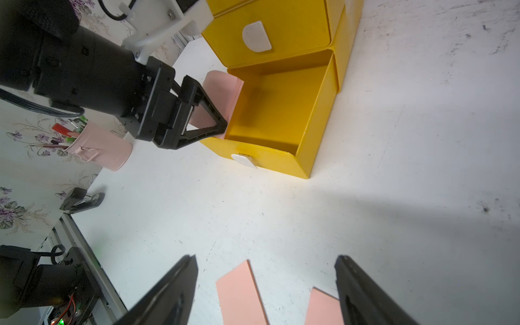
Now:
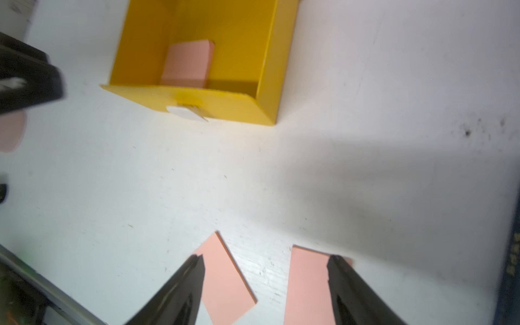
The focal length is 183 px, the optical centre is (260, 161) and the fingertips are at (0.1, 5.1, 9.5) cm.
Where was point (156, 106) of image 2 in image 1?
[223, 153]
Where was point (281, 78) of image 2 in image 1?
[317, 144]
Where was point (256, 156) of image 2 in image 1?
[291, 201]
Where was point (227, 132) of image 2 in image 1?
[270, 179]
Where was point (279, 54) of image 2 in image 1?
[317, 128]
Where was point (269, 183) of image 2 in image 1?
[298, 226]
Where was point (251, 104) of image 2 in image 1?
[292, 160]
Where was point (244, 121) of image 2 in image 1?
[285, 172]
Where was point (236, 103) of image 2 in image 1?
[280, 158]
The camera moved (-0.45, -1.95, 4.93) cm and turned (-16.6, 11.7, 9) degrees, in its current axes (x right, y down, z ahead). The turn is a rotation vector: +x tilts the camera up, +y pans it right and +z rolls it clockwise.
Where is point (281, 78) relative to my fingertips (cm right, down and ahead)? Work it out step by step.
Match in image 1: (317, 144)
Lens distortion: small
Corrected for the turn = (317, 144) rotated by (16.6, -11.7, -9) degrees = (273, 83)
Disparity in x = 273 - 281 = -8 px, too small to triangulate
Depth by eye: about 18.6 cm
Right of the camera: about 2.1 cm
Down from the camera: about -7.9 cm
From the fingertips = (right, down, depth) - fingertips = (2.1, -7.9, 18.6) - (0.1, 5.1, 9.5) = (2.0, -13.0, 9.1) cm
Between the fingers? no
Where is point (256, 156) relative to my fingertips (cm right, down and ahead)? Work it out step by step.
Match in image 1: (291, 201)
Lens distortion: small, but non-square pixels can throw off triangulation
Depth by eye: about 19.4 cm
Right of the camera = (x - centre x) * depth / focal length = (256 - 260) * 19.4 / 183 = -0.4 cm
Down from the camera = (y - centre y) * depth / focal length = (156 - 161) * 19.4 / 183 = -0.5 cm
From the fingertips = (right, down, depth) - fingertips = (-0.4, -0.5, 19.4) - (0.1, 5.1, 9.5) = (-0.5, -5.6, 9.9) cm
Between the fingers? no
